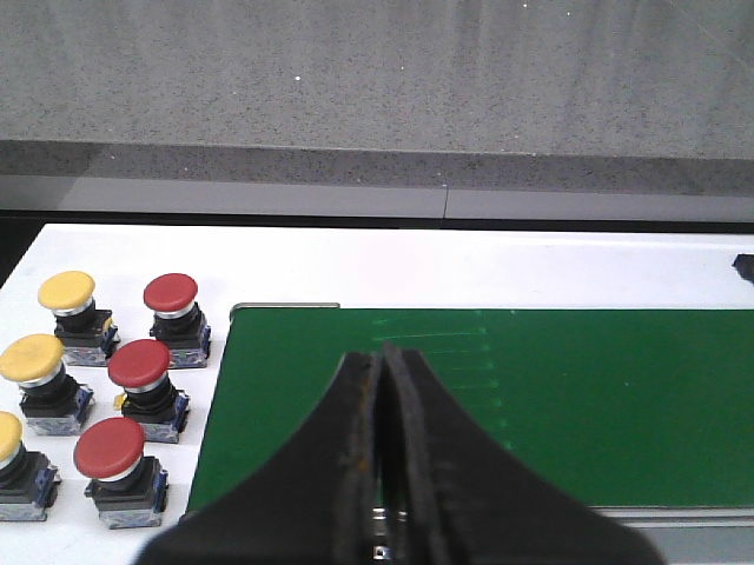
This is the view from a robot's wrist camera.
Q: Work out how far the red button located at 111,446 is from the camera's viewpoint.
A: Approx. 0.335 metres
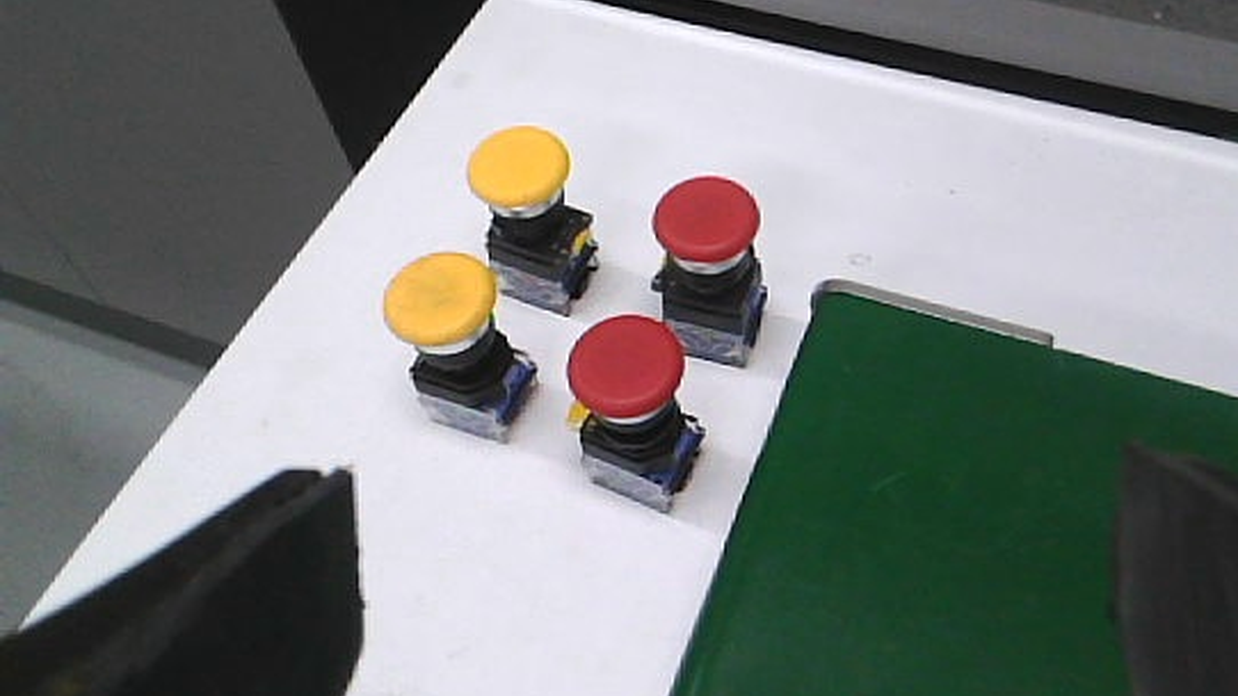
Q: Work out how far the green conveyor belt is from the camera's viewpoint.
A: Approx. 0.313 metres
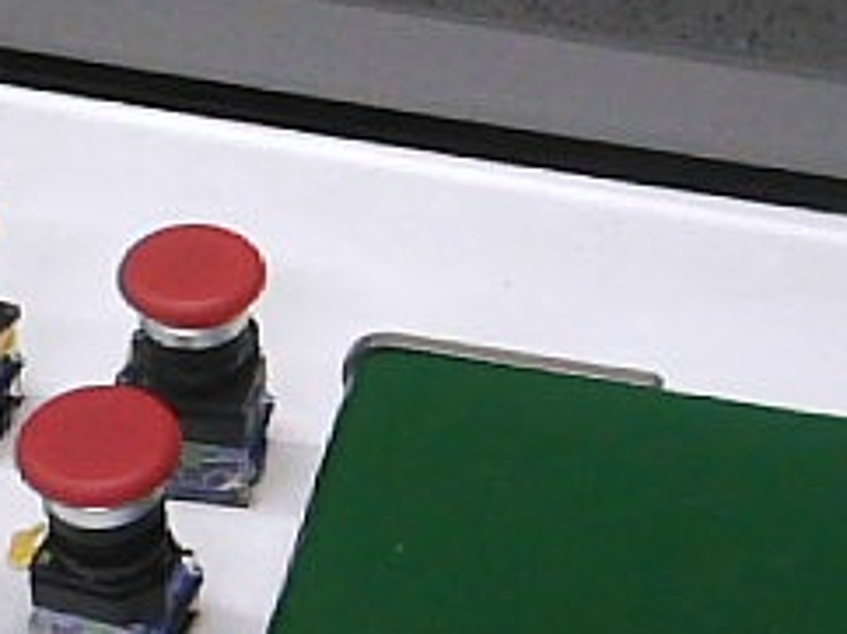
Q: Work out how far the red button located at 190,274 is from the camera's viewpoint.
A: Approx. 0.446 metres
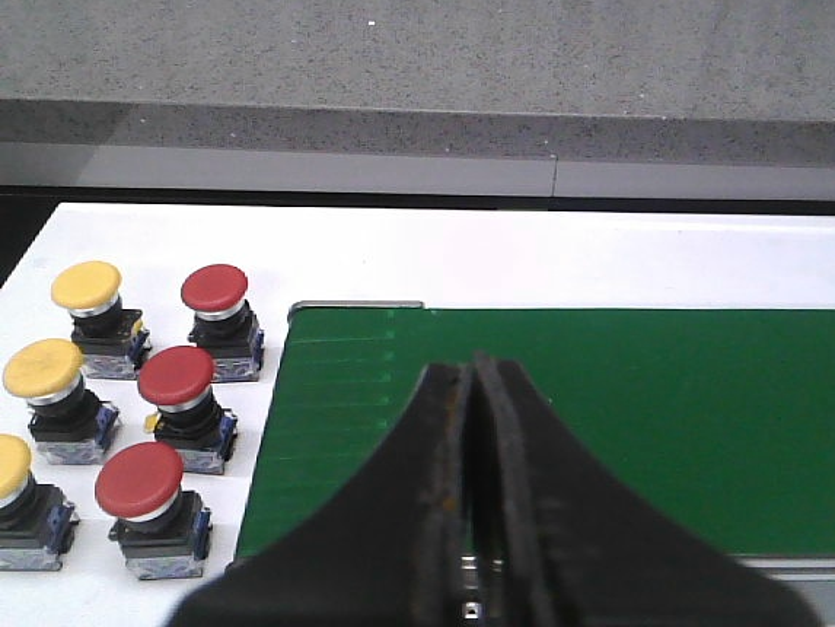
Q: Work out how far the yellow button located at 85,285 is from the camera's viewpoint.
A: Approx. 0.427 metres
